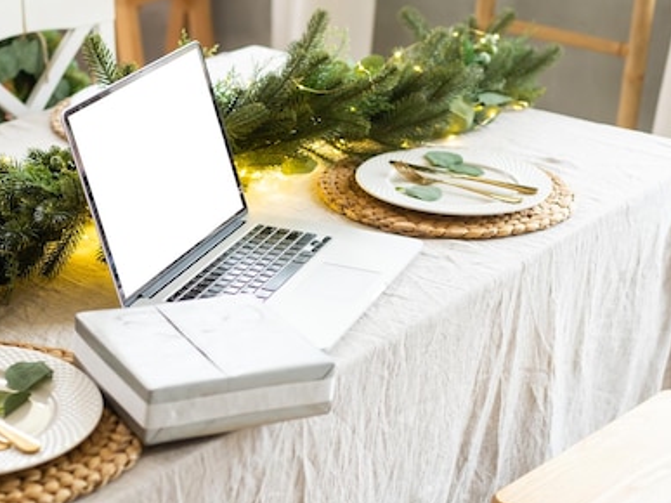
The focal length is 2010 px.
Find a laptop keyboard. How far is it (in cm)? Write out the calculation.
Pixel: (254, 264)
Endpoints: (169, 300), (326, 236)
Span in pixels = √((326 - 169)² + (300 - 236)²) = 170 px
Physical span ≈ 18.8 cm
Depth = focal length × physical span / span in pixels = 2010 × 18.8 / 170 = 222.3 cm
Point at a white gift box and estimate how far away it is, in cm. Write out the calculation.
Pixel: (201, 366)
Endpoints: (73, 352), (333, 377)
Span in pixels = √((333 - 73)² + (377 - 352)²) = 261 px
Physical span ≈ 24.5 cm
Depth = focal length × physical span / span in pixels = 2010 × 24.5 / 261 = 188.7 cm
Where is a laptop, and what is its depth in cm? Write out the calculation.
Pixel: (208, 210)
Endpoints: (70, 106), (361, 314)
Span in pixels = √((361 - 70)² + (314 - 106)²) = 358 px
Physical span ≈ 38.5 cm
Depth = focal length × physical span / span in pixels = 2010 × 38.5 / 358 = 216.2 cm
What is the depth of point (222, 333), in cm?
193.6
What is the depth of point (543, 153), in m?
2.622
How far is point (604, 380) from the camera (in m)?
2.620
